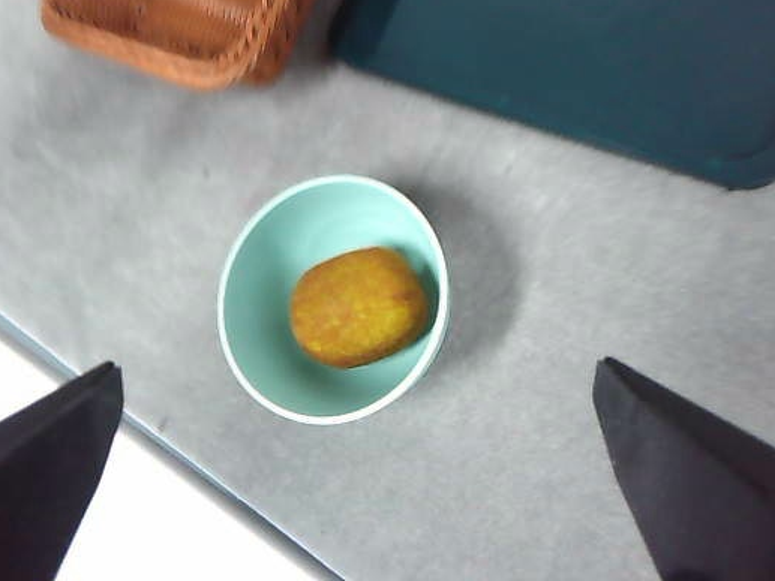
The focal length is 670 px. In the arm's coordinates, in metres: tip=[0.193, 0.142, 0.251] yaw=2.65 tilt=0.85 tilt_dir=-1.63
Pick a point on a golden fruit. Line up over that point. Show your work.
Golden fruit: pixel (360, 307)
Spot straight below the gripper: (563, 449)
Error right in the picture ≈ -0.081 m
Error up in the picture ≈ 0.062 m
Picture right, in the arm's axes = (cos(yaw), sin(yaw)) = (cos(2.65), sin(2.65)) = (-0.882, 0.472)
Picture up, in the arm's axes = (-sin(yaw), cos(yaw)) = (-0.472, -0.882)
Move = error right * picture right + error up * picture up = -0.081 * (-0.882, 0.472) + 0.062 * (-0.472, -0.882) = (0.042, -0.093) m
New position = tip + move = (0.193, 0.142) + (0.042, -0.093) = (0.235, 0.049) m
Length of the move = sqrt(0.042^2 + (-0.093)^2) = 0.102 m
Lined up before moving (within 0.02 m)? 0.102 >= 0.02, so no
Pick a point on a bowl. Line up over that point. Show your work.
Bowl: pixel (257, 282)
Spot straight below the gripper: (563, 449)
Error right in the picture ≈ -0.140 m
Error up in the picture ≈ 0.082 m
Picture right, in the arm's axes = (cos(yaw), sin(yaw)) = (cos(2.65), sin(2.65)) = (-0.882, 0.472)
Picture up, in the arm's axes = (-sin(yaw), cos(yaw)) = (-0.472, -0.882)
Move = error right * picture right + error up * picture up = -0.140 * (-0.882, 0.472) + 0.082 * (-0.472, -0.882) = (0.085, -0.138) m
New position = tip + move = (0.193, 0.142) + (0.085, -0.138) = (0.278, 0.004) m
Length of the move = sqrt(0.085^2 + (-0.138)^2) = 0.162 m
Lined up before moving (within 0.02 m)? 0.162 >= 0.02, so no
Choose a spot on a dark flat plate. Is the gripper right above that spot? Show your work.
Dark flat plate: pixel (585, 14)
Spot straight below the gripper: (563, 449)
Error right in the picture ≈ 0.035 m
Error up in the picture ≈ 0.222 m
Picture right, in the arm's axes = (cos(yaw), sin(yaw)) = (cos(2.65), sin(2.65)) = (-0.882, 0.472)
Picture up, in the arm's axes = (-sin(yaw), cos(yaw)) = (-0.472, -0.882)
Move = error right * picture right + error up * picture up = 0.035 * (-0.882, 0.472) + 0.222 * (-0.472, -0.882) = (-0.136, -0.179) m
New position = tip + move = (0.193, 0.142) + (-0.136, -0.179) = (0.057, -0.037) m
Length of the move = sqrt((-0.136)^2 + (-0.179)^2) = 0.225 m
Lined up (within 0.02 m)? 0.225 >= 0.02, so no
